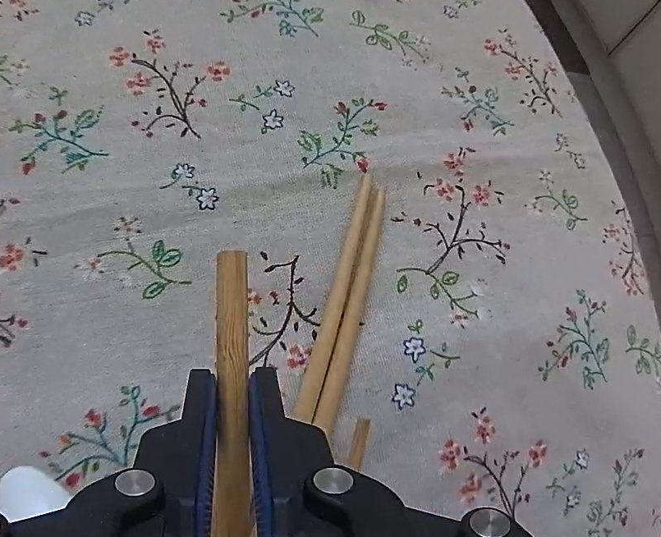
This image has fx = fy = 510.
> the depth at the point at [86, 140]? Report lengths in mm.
The point at [86, 140] sits about 179 mm away.
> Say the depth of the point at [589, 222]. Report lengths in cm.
About 24 cm.
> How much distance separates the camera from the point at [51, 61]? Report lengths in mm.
Depth: 184 mm.
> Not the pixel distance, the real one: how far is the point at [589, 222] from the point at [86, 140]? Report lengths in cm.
Around 24 cm.
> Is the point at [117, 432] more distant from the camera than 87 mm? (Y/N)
Y
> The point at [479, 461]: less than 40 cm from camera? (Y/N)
Y
